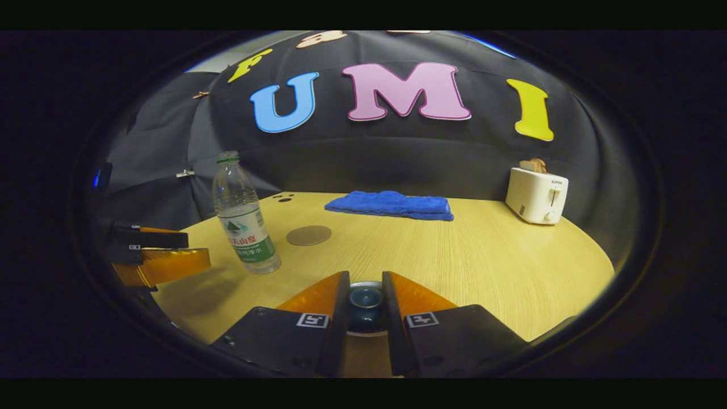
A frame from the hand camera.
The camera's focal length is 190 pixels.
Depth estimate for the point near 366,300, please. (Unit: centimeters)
10.8

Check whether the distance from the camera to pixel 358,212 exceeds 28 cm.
yes

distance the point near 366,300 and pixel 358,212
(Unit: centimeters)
41.1

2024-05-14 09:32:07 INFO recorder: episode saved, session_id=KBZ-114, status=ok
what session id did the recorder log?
KBZ-114

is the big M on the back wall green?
No, the M is pink.

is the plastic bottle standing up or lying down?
Standing upright

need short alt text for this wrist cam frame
Gripper over a table with bottle, blue cloth and toaster

